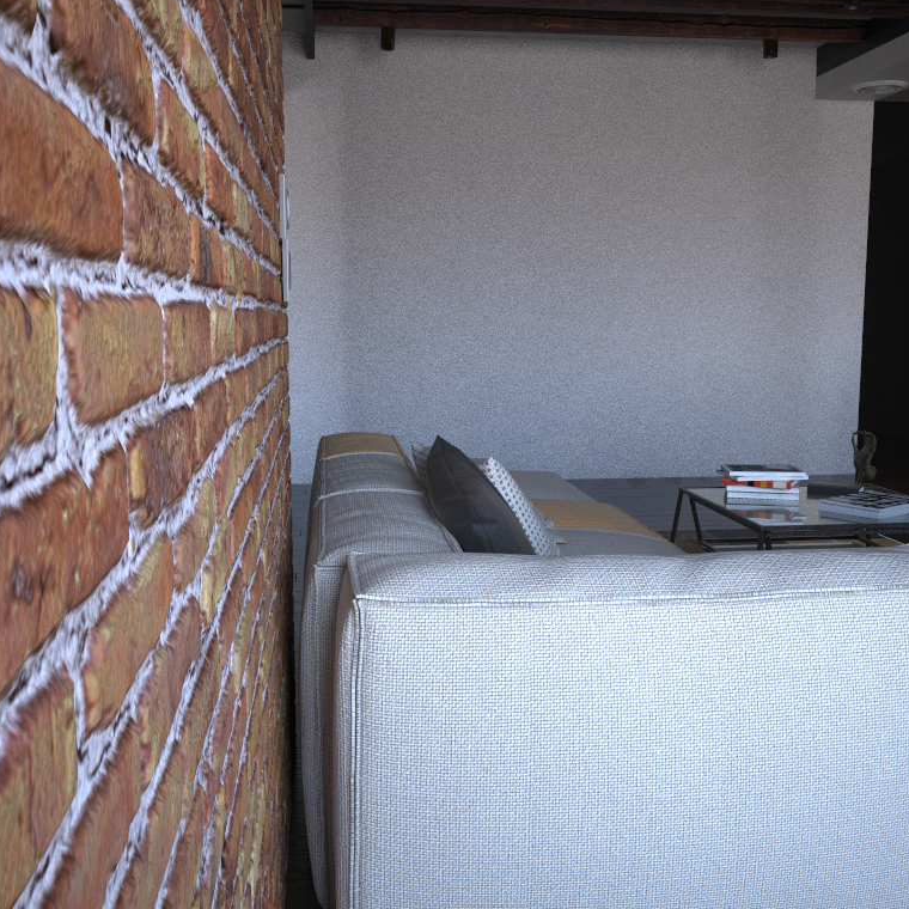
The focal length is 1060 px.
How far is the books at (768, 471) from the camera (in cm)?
382.1
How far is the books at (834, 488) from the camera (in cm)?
388.4
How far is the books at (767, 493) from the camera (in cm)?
383.5
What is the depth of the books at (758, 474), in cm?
382.4
